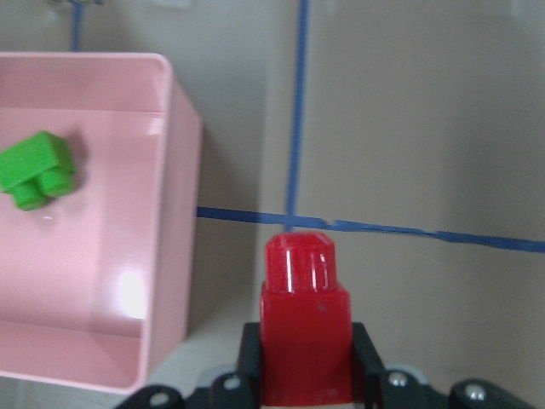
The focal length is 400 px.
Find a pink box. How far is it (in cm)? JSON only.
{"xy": [95, 263], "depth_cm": 38.5}
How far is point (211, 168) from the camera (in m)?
0.38
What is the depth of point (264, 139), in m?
0.38
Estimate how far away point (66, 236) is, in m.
0.39
